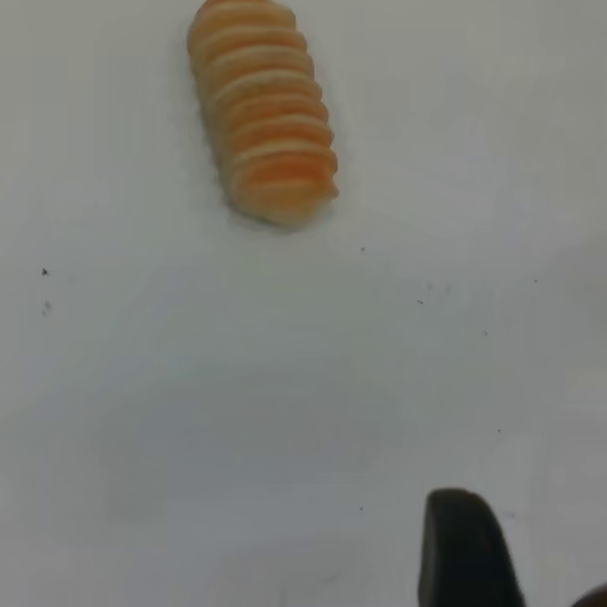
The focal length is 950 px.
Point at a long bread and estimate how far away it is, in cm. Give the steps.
Pixel: (263, 109)
Opposite edges: (204, 124), (321, 91)
Apparent size = √((321 - 204)² + (124 - 91)²) = 122 px
Physical size ≈ 6.1 cm
Distance = focal length × physical size / apparent size = 950 × 6.1 / 122 = 47.5 cm
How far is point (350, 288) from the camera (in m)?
0.467
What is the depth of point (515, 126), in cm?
51.9
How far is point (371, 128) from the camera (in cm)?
52.0
